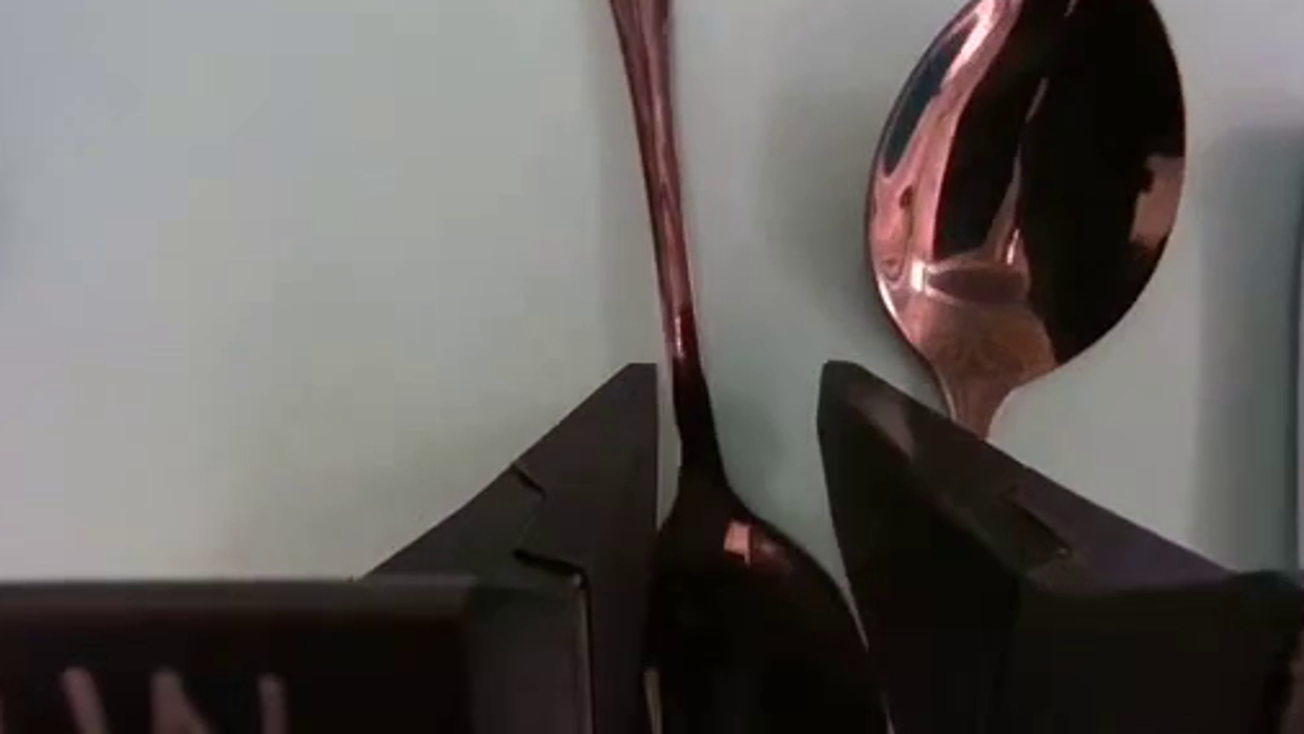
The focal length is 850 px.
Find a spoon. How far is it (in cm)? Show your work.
Position in the image: (1024, 197)
Edge pixels: (889, 316), (1166, 39)
Span in pixels = √((1166 − 889)² + (316 − 39)²) = 392 px
Real span ≈ 4.6 cm
Depth = focal length × real span / span in pixels = 850 × 4.6 / 392 = 10.0 cm
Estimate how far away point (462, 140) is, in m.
0.123
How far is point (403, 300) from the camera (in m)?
0.121
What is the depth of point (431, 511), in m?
0.117
